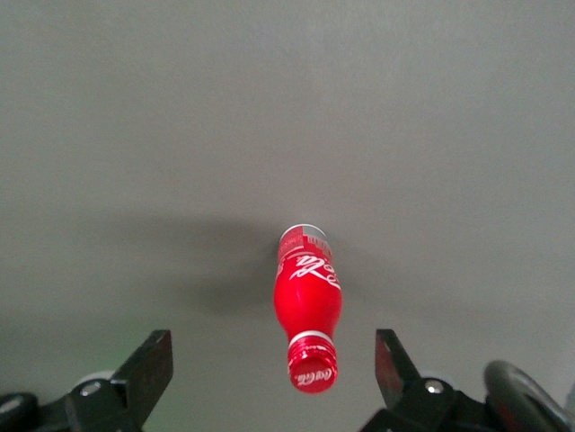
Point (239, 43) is 0.0 centimetres above the work surface.
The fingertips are 20.5 centimetres off the work surface.
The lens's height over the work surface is 33.9 centimetres.
